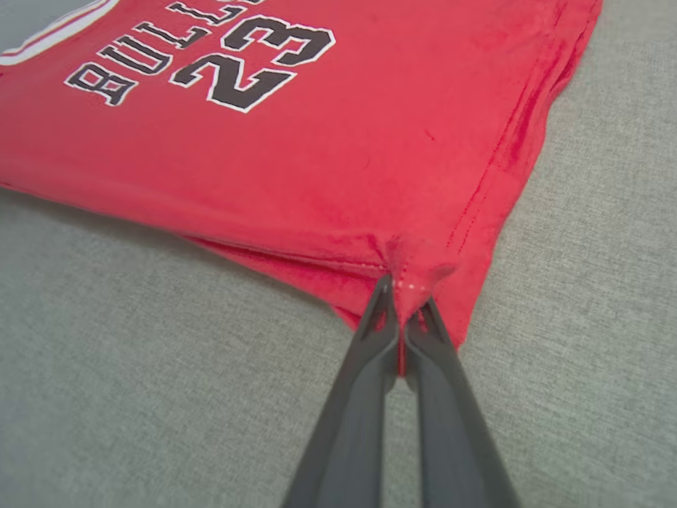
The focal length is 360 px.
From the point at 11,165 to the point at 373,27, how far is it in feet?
0.767

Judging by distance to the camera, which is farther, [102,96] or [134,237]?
[102,96]

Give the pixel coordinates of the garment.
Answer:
[288,138]

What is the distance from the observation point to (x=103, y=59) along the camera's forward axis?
0.271 m

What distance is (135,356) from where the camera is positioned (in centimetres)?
17.7

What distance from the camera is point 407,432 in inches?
5.16

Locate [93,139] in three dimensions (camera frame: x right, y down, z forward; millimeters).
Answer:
(-144, -67, 225)

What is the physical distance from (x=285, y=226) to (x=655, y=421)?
0.162m

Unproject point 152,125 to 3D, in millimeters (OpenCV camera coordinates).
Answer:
(-108, -75, 221)

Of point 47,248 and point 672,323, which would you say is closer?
point 672,323

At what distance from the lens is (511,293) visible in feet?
0.456

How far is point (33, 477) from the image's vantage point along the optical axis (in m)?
0.177

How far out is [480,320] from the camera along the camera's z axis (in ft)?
0.453

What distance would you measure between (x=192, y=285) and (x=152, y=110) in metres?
0.119

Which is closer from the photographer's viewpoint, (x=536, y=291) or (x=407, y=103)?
(x=536, y=291)

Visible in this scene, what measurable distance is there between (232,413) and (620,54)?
0.279m

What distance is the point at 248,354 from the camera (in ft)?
0.527

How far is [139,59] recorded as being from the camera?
0.262 metres
